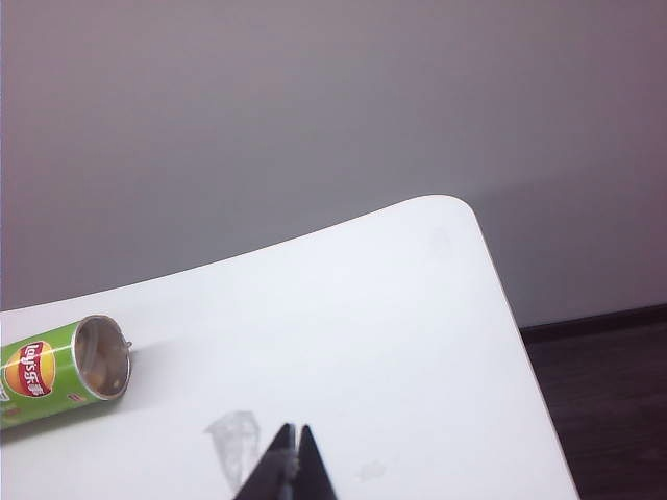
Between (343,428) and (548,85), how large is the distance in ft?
2.049

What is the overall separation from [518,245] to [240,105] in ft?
1.915

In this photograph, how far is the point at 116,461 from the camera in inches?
13.79

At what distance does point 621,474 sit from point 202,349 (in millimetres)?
893

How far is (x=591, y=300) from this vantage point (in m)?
1.038

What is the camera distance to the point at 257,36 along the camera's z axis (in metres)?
0.679

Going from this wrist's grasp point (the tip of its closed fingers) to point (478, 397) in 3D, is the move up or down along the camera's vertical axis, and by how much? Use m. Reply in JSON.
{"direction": "down", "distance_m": 0.058}

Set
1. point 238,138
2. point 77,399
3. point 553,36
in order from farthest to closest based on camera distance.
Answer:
1. point 238,138
2. point 553,36
3. point 77,399

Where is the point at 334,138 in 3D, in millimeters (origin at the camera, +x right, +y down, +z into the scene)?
(-9, -183, 782)

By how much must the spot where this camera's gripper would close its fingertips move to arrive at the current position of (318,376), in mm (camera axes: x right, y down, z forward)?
(-7, 59, 258)

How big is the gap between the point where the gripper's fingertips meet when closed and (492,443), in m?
0.221

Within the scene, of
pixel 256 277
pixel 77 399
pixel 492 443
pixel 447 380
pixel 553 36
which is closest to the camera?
pixel 492 443

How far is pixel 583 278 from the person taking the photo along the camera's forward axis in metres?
0.994

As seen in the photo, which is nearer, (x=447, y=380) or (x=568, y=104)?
(x=447, y=380)

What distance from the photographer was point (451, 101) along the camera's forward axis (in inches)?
28.95

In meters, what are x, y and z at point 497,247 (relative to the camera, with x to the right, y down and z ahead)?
(0.313, -0.002, 0.938)

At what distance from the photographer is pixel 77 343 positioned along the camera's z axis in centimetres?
37.1

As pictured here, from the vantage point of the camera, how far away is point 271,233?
3.021 feet

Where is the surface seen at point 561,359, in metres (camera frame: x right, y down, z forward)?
(0.522, 0.262, 1.121)

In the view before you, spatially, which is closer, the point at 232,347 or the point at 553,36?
the point at 232,347

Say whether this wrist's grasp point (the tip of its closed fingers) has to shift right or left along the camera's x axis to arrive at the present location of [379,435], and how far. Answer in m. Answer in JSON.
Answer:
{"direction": "right", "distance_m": 0.035}

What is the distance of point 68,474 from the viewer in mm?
354

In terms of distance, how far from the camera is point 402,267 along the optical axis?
1.355ft

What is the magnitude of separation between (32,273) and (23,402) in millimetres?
757

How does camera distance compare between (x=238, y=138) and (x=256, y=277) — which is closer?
(x=256, y=277)

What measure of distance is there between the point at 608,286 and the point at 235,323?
2.904ft

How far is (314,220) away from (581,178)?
0.477m
